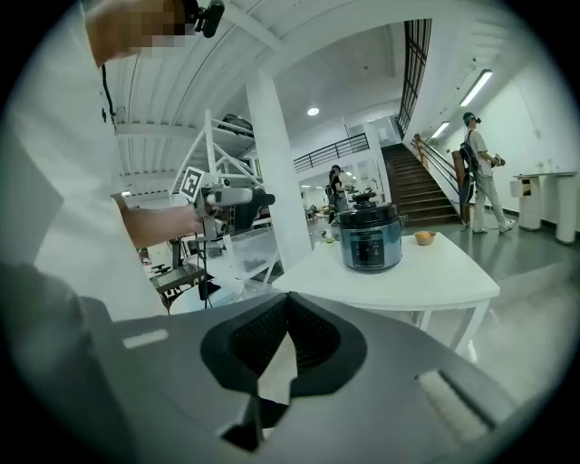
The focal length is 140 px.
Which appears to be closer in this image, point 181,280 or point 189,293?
point 189,293

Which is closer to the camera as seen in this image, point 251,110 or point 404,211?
point 251,110

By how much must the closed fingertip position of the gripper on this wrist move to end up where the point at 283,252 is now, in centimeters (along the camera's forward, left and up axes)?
(115.5, 6.7, -18.1)

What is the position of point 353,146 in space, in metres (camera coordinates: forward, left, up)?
(5.718, -3.023, 3.906)

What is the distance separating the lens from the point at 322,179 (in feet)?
22.93

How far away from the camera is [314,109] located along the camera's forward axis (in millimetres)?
4852

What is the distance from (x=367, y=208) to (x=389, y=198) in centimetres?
241.5

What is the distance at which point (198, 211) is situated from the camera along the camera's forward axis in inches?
9.92

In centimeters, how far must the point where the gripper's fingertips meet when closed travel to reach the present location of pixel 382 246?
43.3

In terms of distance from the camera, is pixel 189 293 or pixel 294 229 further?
pixel 294 229

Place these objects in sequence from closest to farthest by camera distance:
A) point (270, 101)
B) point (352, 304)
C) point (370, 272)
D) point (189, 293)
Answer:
point (352, 304) < point (370, 272) < point (189, 293) < point (270, 101)

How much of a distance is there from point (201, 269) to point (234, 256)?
808 millimetres

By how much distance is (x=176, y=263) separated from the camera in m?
1.81

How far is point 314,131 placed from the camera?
6.25 m

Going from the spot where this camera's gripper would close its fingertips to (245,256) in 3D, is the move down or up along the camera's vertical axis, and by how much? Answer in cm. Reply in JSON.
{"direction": "down", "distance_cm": 19.5}

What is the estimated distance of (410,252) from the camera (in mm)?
514

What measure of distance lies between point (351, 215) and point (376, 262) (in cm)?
18.8

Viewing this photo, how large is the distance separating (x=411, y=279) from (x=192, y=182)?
2.191ft

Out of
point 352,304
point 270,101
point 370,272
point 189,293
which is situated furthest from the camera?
point 270,101

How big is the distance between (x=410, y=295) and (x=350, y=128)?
7.73m

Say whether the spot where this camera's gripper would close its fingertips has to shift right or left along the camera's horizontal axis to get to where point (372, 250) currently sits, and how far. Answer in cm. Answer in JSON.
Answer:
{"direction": "right", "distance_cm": 28.2}

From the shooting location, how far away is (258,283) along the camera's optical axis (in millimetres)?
1779

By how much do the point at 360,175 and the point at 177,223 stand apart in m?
7.05

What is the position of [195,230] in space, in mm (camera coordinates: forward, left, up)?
(280, 222, -8)

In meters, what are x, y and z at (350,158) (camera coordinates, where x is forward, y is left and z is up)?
(5.854, -2.822, 3.307)

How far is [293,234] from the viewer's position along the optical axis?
1.22 meters

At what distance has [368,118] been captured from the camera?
16.449ft
